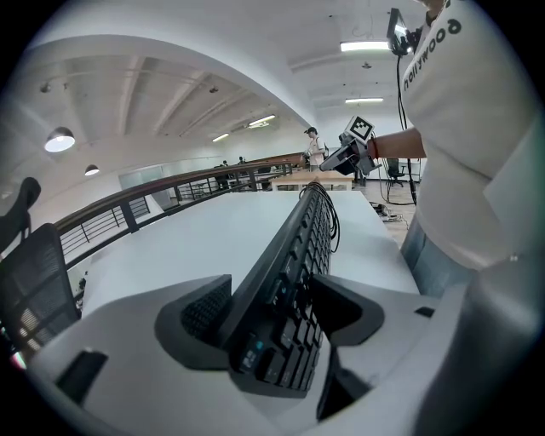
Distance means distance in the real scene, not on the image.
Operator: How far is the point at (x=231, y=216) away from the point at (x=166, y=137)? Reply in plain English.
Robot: Measured in 3D, the distance from the point at (x=231, y=216) to the point at (x=166, y=137) is 22.3 ft.
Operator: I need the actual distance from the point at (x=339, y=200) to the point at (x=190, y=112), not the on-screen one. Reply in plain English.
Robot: distance from the point at (x=339, y=200) to the point at (x=190, y=112) is roughly 17.8 ft
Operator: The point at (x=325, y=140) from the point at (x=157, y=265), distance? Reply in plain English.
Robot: In the real scene, the point at (x=325, y=140) and the point at (x=157, y=265) are separated by 19.0 ft, point to point.
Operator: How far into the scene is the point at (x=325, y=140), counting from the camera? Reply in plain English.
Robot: By my estimate, the point at (x=325, y=140) is 14.8 ft from the camera.
